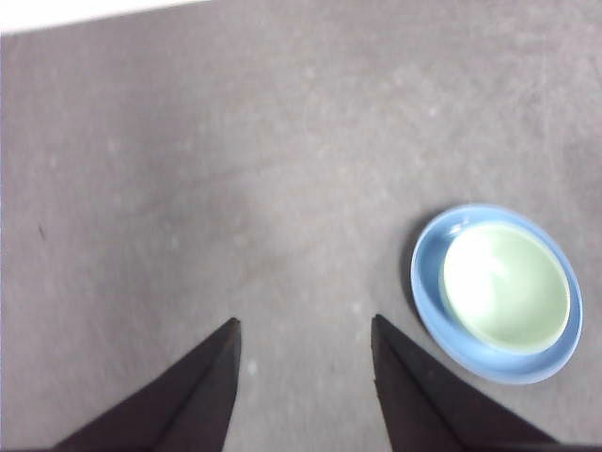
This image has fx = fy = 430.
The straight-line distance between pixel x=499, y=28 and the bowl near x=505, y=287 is 0.453 m.
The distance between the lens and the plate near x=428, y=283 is 0.490 m.
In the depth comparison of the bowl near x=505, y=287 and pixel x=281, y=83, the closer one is the bowl near x=505, y=287.
